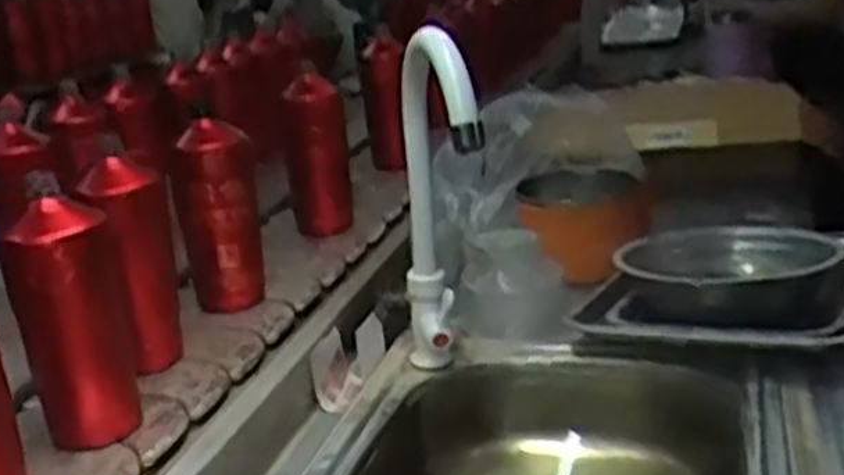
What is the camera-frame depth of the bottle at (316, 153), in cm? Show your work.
Opposite edges: (307, 68), (325, 237)
Real size parallel to the image plane ≈ 21.1 cm
Size in pixels = √((325 − 307)² + (237 − 68)²) = 170 px
Focal length ≈ 980 px
Depth = focal length × real size ÷ size in pixels = 980 × 21.1 ÷ 170 = 121.6 cm
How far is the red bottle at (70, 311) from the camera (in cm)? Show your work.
Opposite edges: (36, 172), (105, 446)
Real size parallel to the image plane ≈ 22.2 cm
Size in pixels = √((105 − 36)² + (446 − 172)²) = 283 px
Depth = focal length × real size ÷ size in pixels = 980 × 22.2 ÷ 283 = 76.9 cm
